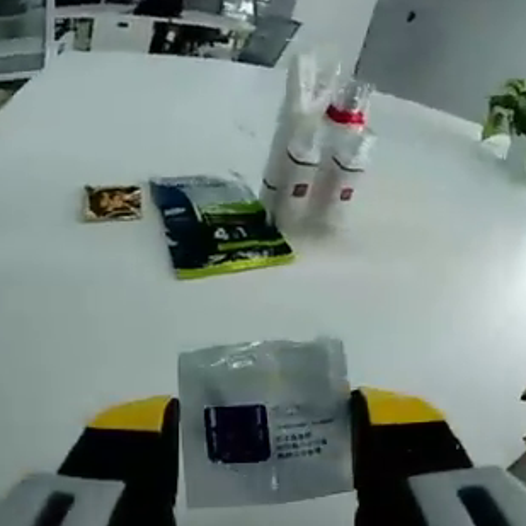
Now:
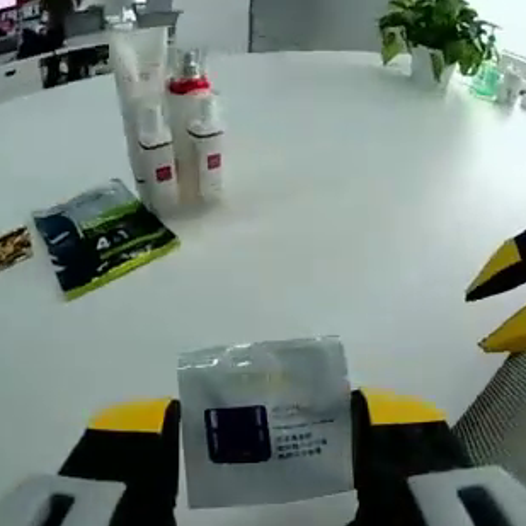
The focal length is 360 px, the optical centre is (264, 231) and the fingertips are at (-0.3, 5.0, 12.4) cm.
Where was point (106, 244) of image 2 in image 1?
[224, 235]
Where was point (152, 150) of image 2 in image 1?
[299, 165]
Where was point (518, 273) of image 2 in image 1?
out of view
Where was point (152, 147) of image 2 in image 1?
[300, 162]
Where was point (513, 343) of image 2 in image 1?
out of view
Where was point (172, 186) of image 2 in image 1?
[302, 203]
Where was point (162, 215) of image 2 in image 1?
[282, 226]
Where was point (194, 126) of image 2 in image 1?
[343, 157]
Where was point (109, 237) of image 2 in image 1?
[228, 230]
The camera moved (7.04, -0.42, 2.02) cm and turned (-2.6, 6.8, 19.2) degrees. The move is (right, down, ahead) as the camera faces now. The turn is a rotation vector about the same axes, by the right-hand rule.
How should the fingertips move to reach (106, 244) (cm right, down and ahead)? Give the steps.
Match in image 1: (224, 235)
Lens distortion: too large to triangulate
Estimated depth ≈ 30.9 cm
Right of the camera ≈ -14.6 cm
Down from the camera ≈ 1.2 cm
Offset = (right, down, depth) - fingertips = (-14.6, 1.2, 30.9) - (-0.3, 5.0, 12.4) = (-14.3, -3.8, 18.5) cm
Between the fingers? no
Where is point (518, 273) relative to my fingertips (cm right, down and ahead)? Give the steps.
Match in image 1: out of view, so can't triangulate
Estimated depth ≈ 17.8 cm
Right of the camera ≈ 15.4 cm
Down from the camera ≈ 2.6 cm
Offset = (right, down, depth) - fingertips = (15.4, 2.6, 17.8) - (-0.3, 5.0, 12.4) = (15.7, -2.4, 5.4) cm
Between the fingers? no
